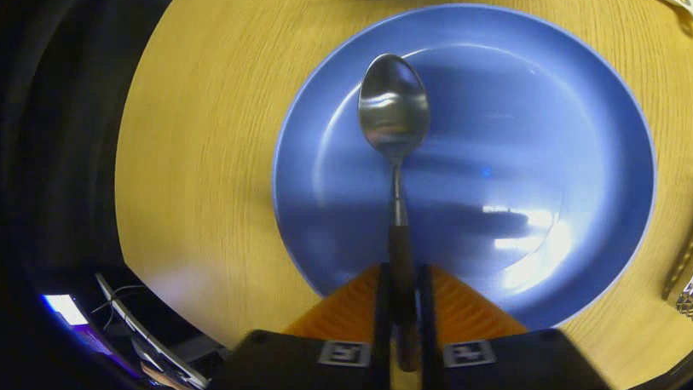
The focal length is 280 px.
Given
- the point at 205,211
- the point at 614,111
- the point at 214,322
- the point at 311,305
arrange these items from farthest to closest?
1. the point at 214,322
2. the point at 205,211
3. the point at 311,305
4. the point at 614,111

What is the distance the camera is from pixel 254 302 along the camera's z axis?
0.216 meters

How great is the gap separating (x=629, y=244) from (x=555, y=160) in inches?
2.74

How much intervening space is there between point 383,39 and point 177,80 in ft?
0.796

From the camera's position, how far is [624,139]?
88mm

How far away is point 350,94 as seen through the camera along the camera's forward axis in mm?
149

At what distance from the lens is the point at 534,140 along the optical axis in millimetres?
118

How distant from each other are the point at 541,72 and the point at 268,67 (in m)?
0.188

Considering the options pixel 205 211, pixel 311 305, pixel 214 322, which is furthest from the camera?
pixel 214 322

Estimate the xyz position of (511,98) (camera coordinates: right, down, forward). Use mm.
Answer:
(86, -58, 120)

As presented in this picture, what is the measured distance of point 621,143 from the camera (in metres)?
0.090

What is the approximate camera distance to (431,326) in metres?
0.084

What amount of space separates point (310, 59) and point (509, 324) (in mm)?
206

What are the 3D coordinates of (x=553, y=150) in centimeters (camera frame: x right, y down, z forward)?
(10.6, -2.4, 11.4)

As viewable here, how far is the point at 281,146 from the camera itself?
147 millimetres

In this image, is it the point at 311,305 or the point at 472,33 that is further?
the point at 311,305

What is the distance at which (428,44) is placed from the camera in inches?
5.15

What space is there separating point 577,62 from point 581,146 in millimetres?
55

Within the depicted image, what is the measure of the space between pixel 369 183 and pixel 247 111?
119 millimetres

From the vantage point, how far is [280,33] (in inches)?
7.26

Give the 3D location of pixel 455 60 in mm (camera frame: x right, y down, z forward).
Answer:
(57, -85, 128)

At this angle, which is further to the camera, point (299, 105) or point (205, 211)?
point (205, 211)
